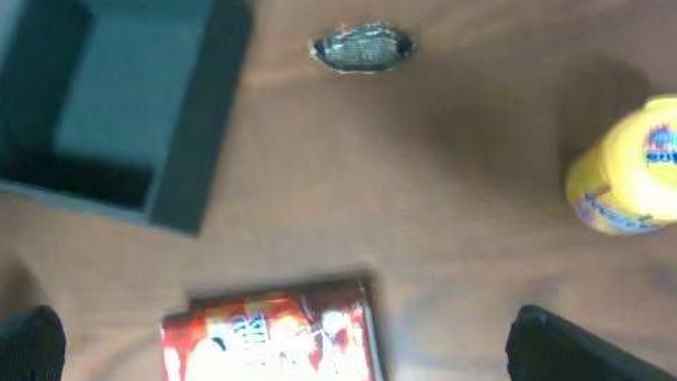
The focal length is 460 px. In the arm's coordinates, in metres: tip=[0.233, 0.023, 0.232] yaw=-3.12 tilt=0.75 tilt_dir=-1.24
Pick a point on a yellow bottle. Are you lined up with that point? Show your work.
Yellow bottle: pixel (655, 165)
Where the gripper would land, going straight down: (380, 316)
Error right in the picture ≈ 0.141 m
Error up in the picture ≈ 0.072 m
Picture right, in the arm's axes = (cos(yaw), sin(yaw)) = (cos(-3.12), sin(-3.12)) = (-1.000, -0.022)
Picture up, in the arm's axes = (-sin(yaw), cos(yaw)) = (0.022, -1.000)
Move = error right × picture right + error up × picture up = 0.141 × (-1.000, -0.022) + 0.072 × (0.022, -1.000) = (-0.139, -0.075) m
Goal = tip + move = (0.233, 0.023) + (-0.139, -0.075) = (0.094, -0.052) m
Distance to move = √((-0.139)² + (-0.075)²) = 0.158 m
Lined up (within 0.02 m)? 0.158 ≥ 0.02, so no
